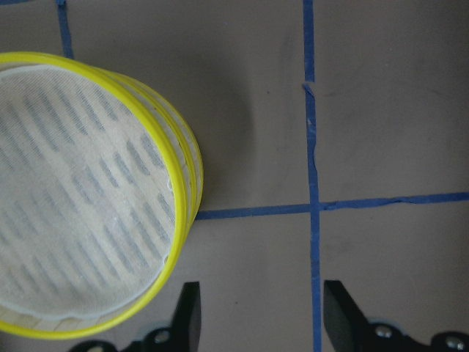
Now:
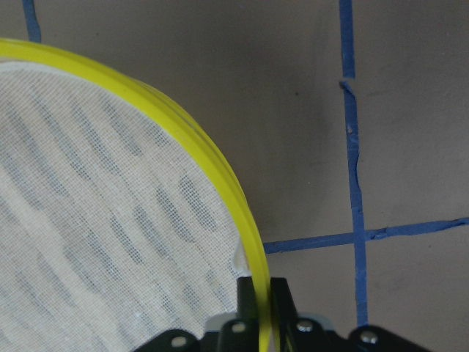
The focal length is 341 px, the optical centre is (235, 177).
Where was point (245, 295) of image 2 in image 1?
on the gripper
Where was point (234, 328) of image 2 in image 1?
on the gripper
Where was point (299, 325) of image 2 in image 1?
on the gripper
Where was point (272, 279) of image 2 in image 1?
on the gripper
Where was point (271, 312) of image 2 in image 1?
on the gripper
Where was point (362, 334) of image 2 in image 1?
on the gripper
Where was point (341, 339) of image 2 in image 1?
on the gripper
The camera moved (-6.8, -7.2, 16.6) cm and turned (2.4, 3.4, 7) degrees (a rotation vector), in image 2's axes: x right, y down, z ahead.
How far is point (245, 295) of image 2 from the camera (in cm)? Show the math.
In image 1: it moves with the camera, so can't triangulate
Depth ≈ 14.0 cm
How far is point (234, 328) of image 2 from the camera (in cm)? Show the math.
In image 1: it moves with the camera, so can't triangulate
Depth ≈ 11.3 cm
